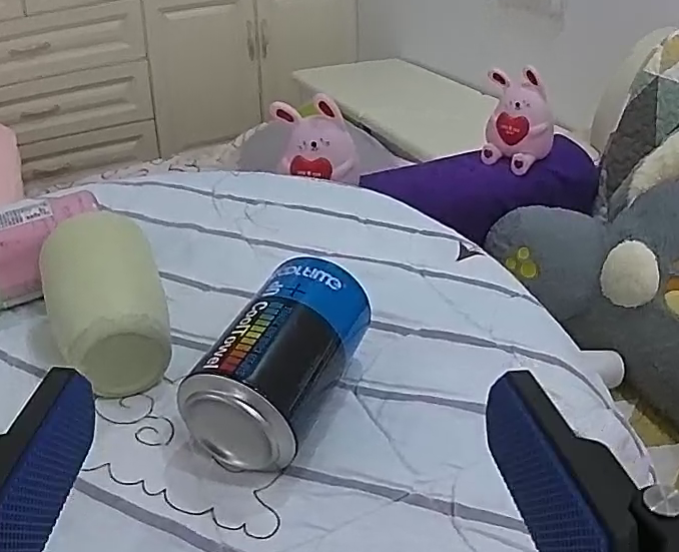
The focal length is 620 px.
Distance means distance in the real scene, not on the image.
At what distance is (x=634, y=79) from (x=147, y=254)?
89.9 centimetres

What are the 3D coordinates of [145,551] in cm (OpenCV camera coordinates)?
(-8.5, 12.7, 25.2)

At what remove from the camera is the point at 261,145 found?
143.4 cm

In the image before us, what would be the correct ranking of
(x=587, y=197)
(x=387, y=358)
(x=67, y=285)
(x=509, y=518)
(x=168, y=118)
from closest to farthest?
(x=509, y=518), (x=67, y=285), (x=387, y=358), (x=587, y=197), (x=168, y=118)

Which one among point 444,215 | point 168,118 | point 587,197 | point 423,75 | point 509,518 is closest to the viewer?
point 509,518

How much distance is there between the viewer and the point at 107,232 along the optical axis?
36.6 centimetres

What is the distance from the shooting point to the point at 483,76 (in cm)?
161.8

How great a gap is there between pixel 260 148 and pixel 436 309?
1.093m

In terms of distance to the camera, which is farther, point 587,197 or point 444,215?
point 587,197

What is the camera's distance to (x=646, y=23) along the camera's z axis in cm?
105.6

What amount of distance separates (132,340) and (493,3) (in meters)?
1.466

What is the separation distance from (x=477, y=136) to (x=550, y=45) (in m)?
0.295

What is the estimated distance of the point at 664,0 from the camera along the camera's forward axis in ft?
3.262

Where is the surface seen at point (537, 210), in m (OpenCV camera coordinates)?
(0.293, -0.091, 0.878)

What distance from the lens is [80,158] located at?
78.30 inches

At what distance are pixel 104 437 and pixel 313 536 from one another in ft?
0.419

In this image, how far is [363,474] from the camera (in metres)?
0.295

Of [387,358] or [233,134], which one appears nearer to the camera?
[387,358]

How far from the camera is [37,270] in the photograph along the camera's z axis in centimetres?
39.3

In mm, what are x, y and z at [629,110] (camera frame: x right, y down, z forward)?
(492, -264, 931)

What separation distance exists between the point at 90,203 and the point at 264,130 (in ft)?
3.665

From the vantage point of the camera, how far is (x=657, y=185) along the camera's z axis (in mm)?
790

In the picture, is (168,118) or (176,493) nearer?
(176,493)
